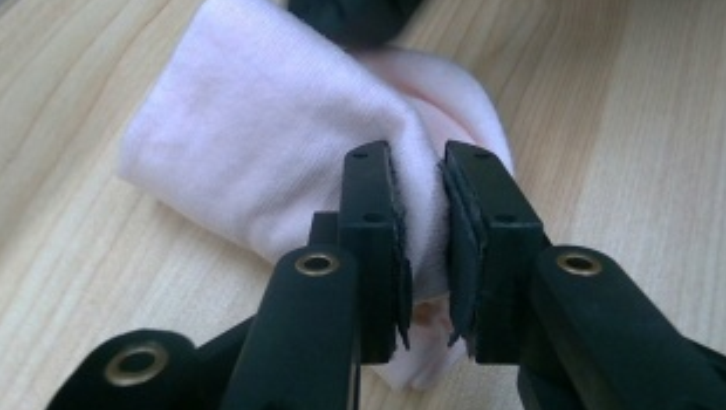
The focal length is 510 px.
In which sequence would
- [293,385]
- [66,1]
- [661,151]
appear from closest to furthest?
[293,385]
[661,151]
[66,1]

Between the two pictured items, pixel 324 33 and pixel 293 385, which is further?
pixel 324 33

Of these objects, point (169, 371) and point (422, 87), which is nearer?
point (169, 371)

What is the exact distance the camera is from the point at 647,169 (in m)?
0.13

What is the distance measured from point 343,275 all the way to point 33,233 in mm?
112

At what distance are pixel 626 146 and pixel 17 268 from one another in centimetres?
16.3

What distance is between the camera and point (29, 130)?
15.3 centimetres

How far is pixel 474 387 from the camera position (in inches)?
4.35

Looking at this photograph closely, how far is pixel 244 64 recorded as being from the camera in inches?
3.58

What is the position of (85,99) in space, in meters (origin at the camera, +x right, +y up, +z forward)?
(-0.085, 0.032, 0.157)

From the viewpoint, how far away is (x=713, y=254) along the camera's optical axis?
120 millimetres

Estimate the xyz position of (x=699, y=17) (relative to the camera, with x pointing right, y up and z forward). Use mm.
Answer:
(106, 59, 154)

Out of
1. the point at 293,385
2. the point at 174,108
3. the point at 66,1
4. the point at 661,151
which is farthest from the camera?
the point at 66,1

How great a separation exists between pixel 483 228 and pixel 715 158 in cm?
9.8

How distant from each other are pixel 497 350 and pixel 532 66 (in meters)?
0.10

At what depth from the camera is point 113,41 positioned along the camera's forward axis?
168 millimetres

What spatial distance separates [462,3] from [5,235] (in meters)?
0.15

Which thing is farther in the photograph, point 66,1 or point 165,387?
point 66,1

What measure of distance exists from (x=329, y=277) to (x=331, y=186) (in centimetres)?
3.4

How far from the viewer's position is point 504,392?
11.0 centimetres

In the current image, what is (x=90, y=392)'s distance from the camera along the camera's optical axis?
0.176 ft

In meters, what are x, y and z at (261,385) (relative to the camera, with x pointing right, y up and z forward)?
(-0.010, -0.018, 0.052)

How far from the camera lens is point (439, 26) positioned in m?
0.16
